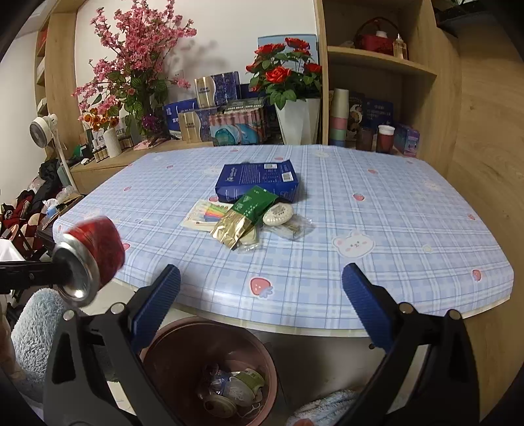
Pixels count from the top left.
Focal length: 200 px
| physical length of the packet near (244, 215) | 4.4 inches |
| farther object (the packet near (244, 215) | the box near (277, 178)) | the box |
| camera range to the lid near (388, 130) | 23.1 inches |
